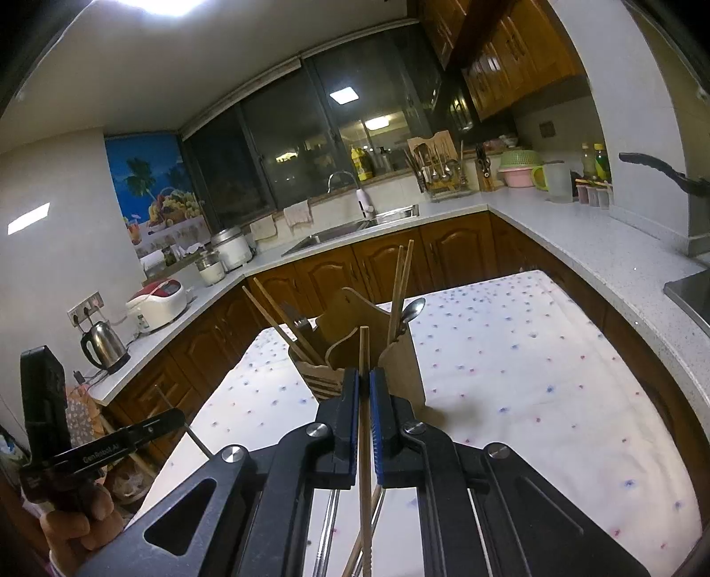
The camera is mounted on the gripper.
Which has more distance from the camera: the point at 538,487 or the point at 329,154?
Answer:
point at 329,154
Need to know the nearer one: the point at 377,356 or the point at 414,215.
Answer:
point at 377,356
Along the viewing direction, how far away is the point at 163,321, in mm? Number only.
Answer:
1075
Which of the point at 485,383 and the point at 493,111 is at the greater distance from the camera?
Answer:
point at 493,111
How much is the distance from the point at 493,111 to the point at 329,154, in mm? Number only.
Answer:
1187
